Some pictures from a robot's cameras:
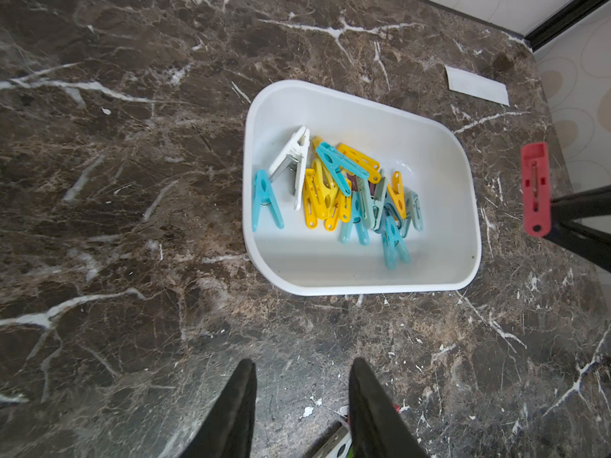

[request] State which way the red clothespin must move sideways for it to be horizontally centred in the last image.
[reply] left
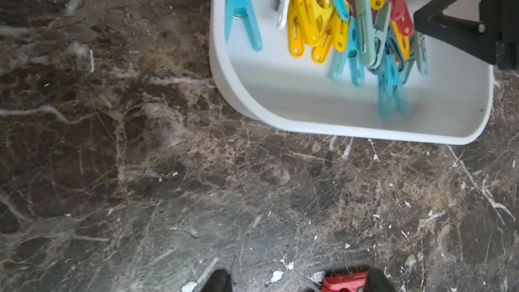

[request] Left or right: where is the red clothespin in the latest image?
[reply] right
